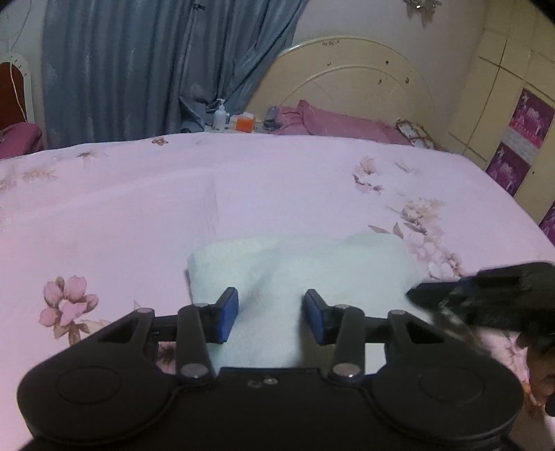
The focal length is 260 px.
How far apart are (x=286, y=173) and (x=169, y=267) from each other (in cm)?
19.4

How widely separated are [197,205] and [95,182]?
125 mm

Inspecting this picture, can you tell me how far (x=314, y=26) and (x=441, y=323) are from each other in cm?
156.7

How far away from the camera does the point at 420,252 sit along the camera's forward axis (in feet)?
0.891

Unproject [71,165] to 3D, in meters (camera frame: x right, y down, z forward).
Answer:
(-0.251, -0.086, 0.239)

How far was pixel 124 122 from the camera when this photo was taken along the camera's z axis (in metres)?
1.112

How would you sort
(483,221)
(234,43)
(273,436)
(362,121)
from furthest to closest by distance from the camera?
(362,121) → (234,43) → (483,221) → (273,436)

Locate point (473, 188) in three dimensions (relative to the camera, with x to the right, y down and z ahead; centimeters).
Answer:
(50.4, -11.6, 49.8)

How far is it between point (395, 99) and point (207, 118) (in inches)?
54.33

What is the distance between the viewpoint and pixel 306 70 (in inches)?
50.85

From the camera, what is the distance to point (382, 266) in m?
0.198

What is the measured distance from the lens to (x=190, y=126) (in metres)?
1.223

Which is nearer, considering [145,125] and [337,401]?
[337,401]

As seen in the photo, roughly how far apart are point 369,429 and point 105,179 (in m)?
0.303

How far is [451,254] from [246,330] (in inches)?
11.38

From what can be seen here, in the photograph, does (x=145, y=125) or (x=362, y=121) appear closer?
(x=145, y=125)

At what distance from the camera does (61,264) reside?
156 mm

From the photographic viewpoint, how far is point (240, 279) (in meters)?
0.171

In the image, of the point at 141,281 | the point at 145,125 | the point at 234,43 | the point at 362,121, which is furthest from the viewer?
the point at 362,121

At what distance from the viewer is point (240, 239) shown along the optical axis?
0.641 ft

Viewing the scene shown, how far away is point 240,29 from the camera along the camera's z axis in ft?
3.318

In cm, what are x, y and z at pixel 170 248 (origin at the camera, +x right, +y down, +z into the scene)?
(-8.4, 1.2, 19.9)

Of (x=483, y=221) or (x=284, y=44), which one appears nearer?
(x=483, y=221)
